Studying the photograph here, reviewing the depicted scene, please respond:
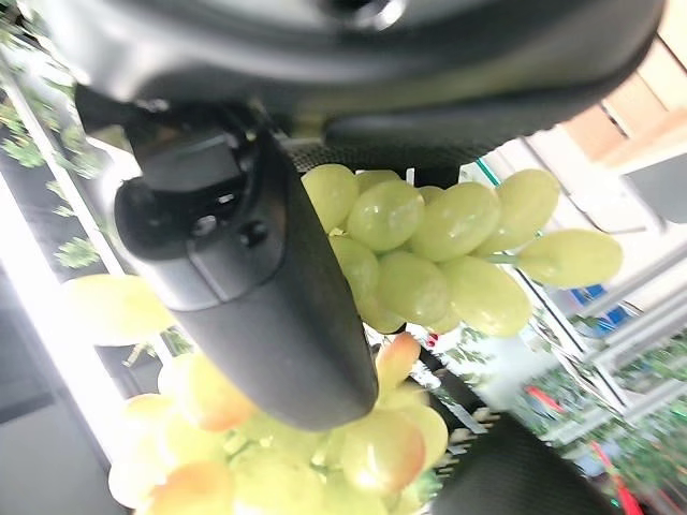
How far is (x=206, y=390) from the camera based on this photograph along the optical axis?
87 millimetres

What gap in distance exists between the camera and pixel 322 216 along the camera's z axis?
0.10 metres

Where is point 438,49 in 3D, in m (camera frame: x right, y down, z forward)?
(0.014, -0.030, 0.046)

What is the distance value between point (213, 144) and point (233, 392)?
0.06 m

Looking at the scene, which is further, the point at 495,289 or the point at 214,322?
the point at 495,289

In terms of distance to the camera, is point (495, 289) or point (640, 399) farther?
point (640, 399)

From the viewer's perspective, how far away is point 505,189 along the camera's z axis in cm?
11.7

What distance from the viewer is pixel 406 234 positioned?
109 millimetres

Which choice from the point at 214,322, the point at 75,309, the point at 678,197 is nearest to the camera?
the point at 214,322

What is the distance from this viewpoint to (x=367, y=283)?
4.30 inches

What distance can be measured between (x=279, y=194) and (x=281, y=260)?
0.01 meters

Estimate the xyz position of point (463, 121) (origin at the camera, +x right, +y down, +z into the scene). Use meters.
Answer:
(0.023, -0.028, 0.062)

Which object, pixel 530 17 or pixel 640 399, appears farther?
pixel 640 399

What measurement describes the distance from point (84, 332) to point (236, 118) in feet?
0.30

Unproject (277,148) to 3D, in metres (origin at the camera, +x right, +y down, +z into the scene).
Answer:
(-0.013, -0.023, 0.064)

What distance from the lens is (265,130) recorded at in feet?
0.20

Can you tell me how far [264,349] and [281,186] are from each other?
1.38 inches

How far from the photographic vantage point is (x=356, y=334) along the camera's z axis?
8.6cm

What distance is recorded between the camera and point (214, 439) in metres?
0.09

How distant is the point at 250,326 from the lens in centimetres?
6.6

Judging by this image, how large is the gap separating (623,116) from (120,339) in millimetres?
652

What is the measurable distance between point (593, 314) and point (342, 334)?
108.8cm

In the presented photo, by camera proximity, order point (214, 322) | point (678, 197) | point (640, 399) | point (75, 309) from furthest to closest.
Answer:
point (640, 399) → point (678, 197) → point (75, 309) → point (214, 322)
